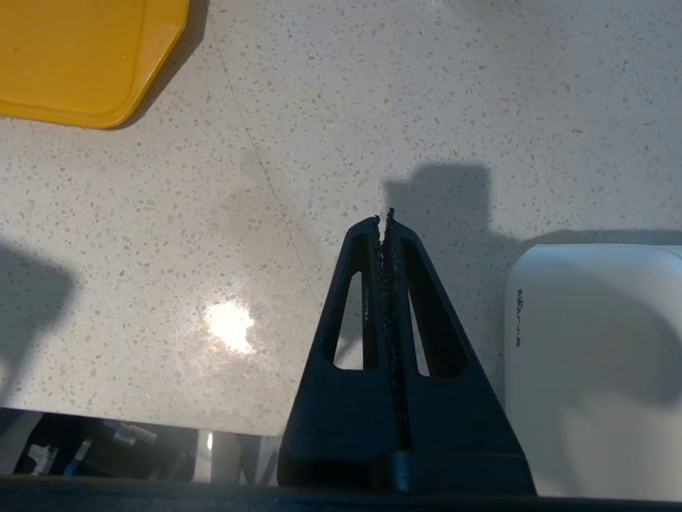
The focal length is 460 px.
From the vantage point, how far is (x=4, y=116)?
0.30 meters

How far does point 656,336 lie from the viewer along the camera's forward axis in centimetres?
17.5

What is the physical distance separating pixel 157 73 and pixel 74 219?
0.11 meters

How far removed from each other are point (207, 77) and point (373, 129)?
0.12 meters

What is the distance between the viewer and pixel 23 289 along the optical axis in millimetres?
297

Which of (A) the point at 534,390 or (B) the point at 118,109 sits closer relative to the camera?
(A) the point at 534,390

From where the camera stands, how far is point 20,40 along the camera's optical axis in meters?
0.31

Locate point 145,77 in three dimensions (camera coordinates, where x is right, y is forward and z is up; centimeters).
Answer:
(-12.3, 28.8, 11.2)

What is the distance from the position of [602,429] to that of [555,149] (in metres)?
0.19

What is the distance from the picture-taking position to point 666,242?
1.024 feet

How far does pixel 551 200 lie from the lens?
31.0 cm

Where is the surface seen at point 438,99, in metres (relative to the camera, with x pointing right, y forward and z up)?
(0.066, 0.310, 0.105)

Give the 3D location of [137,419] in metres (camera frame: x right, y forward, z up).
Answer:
(-0.133, 0.296, -0.107)

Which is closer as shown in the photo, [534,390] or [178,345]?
[534,390]

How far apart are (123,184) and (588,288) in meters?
0.28

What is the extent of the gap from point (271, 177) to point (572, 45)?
22.4cm

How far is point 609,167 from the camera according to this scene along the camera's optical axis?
312 mm

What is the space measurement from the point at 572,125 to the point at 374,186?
0.464ft

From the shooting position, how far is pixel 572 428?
0.727 ft

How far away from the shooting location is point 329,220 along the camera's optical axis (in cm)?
30.6
